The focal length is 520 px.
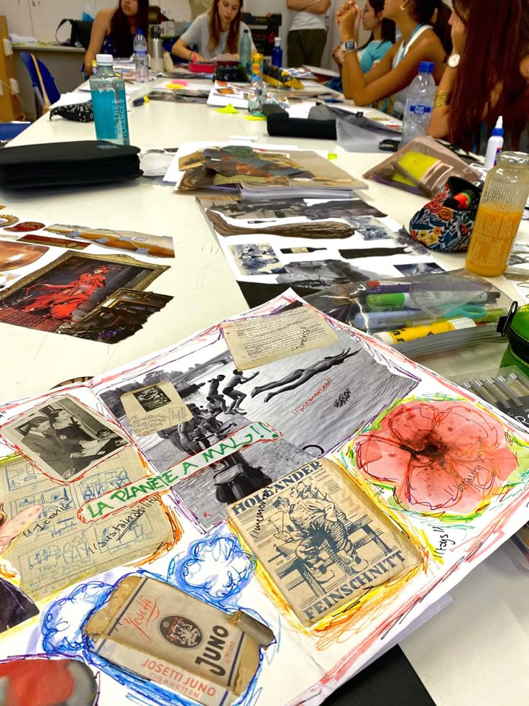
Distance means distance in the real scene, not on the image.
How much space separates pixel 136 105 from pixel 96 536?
1.87 m

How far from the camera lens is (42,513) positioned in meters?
0.37

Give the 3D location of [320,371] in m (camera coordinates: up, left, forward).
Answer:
(-0.02, -0.06, 0.52)

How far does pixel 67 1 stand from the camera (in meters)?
4.37

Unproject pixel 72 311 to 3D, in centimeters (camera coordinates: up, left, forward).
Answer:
(5, 24, 64)

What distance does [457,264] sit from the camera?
819mm

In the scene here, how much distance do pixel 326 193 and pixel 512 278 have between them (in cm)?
44

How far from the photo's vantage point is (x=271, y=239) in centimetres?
86

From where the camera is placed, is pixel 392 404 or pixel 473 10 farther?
pixel 473 10

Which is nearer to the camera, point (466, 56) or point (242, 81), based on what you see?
point (466, 56)

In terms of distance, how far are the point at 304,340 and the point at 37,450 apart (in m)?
0.28

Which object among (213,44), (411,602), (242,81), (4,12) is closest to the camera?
(411,602)

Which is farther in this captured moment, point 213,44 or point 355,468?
point 213,44

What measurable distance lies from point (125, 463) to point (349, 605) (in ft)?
0.65

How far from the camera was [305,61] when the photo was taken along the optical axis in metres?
4.88

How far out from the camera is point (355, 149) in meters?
1.43

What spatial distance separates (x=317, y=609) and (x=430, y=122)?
1607 mm

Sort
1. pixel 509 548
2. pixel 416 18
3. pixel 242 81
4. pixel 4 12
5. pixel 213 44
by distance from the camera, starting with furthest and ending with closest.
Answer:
pixel 4 12 → pixel 213 44 → pixel 242 81 → pixel 416 18 → pixel 509 548

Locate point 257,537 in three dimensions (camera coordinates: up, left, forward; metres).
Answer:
(-0.13, 0.00, 0.36)

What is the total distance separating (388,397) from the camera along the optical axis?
0.48m

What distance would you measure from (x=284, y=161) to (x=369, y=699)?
108cm

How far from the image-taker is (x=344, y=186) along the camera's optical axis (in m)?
1.08

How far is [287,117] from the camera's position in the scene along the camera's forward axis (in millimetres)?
1498
